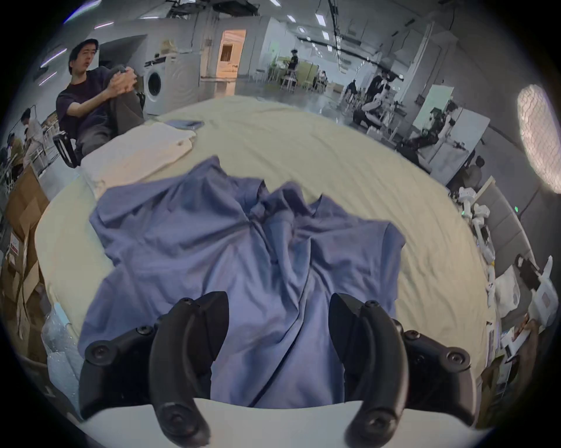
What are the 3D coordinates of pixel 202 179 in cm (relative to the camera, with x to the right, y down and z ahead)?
(-12.0, -6.9, 22.8)

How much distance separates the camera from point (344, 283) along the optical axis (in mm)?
212

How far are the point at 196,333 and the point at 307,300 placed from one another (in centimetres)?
15.5

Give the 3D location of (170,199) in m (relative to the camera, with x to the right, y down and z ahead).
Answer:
(-0.174, -0.040, 0.221)

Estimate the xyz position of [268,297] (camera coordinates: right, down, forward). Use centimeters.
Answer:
(-1.4, 8.6, 18.2)

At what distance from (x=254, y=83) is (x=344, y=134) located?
538.9 cm

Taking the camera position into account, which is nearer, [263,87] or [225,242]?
[225,242]

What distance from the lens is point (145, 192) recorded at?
21.2cm

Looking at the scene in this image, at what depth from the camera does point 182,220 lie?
204 millimetres

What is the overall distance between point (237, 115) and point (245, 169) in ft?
1.203

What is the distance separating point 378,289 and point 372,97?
13.785 ft

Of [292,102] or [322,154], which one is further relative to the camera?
[292,102]

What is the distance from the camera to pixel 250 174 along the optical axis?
314 millimetres

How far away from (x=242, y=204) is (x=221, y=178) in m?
0.067

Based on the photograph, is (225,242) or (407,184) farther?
(407,184)

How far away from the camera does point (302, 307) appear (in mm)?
180

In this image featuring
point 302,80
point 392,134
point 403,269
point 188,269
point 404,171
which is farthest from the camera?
point 302,80

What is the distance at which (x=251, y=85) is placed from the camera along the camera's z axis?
3750 millimetres

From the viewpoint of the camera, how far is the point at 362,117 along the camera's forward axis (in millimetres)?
2840

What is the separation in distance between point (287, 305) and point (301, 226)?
4.61 inches

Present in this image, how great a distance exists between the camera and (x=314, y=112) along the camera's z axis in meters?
2.883

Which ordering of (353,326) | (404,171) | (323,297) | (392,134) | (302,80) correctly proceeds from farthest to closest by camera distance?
(302,80) > (392,134) > (404,171) > (323,297) > (353,326)

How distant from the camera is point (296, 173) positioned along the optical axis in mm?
348
